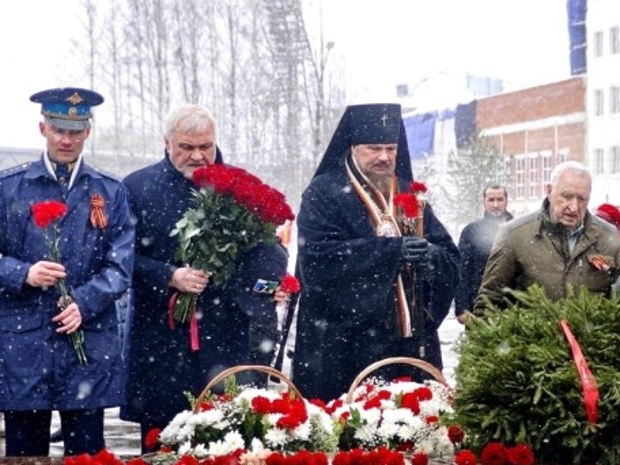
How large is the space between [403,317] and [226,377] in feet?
5.50

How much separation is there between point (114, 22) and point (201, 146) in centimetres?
4623

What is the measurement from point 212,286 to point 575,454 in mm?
2024

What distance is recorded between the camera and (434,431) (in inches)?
324

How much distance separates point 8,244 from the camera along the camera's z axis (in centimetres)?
805

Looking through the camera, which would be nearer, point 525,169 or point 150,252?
point 150,252

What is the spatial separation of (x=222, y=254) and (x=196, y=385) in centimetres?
68

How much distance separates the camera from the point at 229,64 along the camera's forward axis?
52055mm

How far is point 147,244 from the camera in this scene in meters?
8.78

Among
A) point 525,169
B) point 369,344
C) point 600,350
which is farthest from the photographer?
point 525,169

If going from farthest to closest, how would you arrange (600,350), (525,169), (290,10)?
(525,169) → (290,10) → (600,350)

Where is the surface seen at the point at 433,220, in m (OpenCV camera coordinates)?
(0.70, -0.07, 10.04)

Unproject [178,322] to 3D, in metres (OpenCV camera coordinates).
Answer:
(-0.64, 0.44, 8.62)

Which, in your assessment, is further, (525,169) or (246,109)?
(525,169)

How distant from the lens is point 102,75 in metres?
55.3

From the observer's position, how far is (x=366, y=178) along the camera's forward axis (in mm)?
9629

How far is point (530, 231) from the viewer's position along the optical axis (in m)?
9.02

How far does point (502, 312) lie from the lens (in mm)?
8324

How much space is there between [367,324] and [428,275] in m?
0.42

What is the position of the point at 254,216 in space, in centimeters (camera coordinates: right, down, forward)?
(-27, -8, 853)

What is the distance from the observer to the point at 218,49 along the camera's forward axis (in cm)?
5237

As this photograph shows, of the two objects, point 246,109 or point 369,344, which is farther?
point 246,109

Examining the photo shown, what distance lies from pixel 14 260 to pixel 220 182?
110 cm
